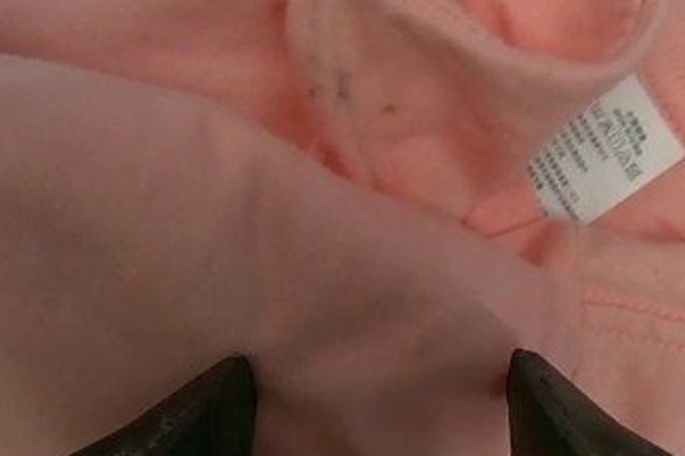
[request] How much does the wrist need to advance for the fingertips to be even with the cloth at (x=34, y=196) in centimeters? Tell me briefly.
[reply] Around 1.4 cm to go.
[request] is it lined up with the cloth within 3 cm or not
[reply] no
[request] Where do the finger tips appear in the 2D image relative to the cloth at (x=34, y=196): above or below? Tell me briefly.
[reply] The finger tips appear below the cloth at (x=34, y=196) in the 2D image.
